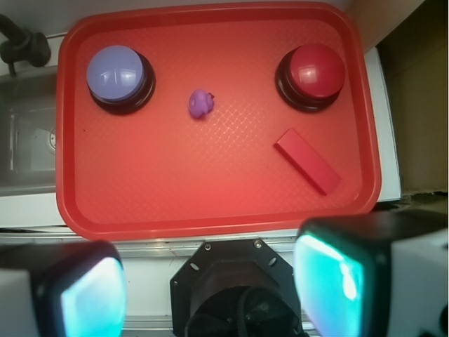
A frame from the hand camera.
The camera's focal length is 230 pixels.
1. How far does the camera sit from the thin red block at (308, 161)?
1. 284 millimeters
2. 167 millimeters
1
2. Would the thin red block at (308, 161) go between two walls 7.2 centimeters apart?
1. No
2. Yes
2
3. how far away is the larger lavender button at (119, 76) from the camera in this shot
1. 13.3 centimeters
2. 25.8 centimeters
2
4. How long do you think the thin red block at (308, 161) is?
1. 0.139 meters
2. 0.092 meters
2
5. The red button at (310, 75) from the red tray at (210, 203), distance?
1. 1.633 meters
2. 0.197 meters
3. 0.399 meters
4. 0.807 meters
2
